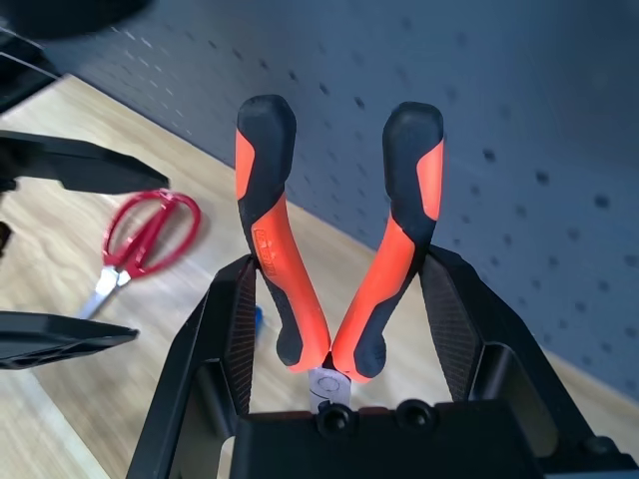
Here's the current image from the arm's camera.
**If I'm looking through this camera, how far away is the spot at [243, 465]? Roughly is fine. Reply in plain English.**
It's about 6 cm away.

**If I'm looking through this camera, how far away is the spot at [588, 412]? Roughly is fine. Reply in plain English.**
It's about 24 cm away.

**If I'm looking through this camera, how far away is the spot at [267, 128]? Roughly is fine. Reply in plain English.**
It's about 10 cm away.

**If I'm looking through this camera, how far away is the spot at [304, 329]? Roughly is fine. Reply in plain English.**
It's about 13 cm away.

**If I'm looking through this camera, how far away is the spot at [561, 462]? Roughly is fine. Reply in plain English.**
It's about 6 cm away.

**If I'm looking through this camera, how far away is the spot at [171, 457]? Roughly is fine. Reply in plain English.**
It's about 7 cm away.

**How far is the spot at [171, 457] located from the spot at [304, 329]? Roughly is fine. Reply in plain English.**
Roughly 6 cm.

